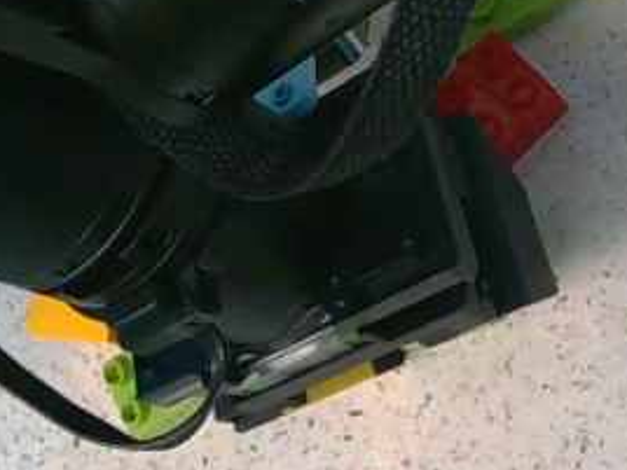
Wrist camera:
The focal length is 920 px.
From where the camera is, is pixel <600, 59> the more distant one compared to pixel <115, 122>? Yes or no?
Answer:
yes
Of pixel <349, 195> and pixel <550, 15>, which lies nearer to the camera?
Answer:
Pixel <349, 195> is nearer.
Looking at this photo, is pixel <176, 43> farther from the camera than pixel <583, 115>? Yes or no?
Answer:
no
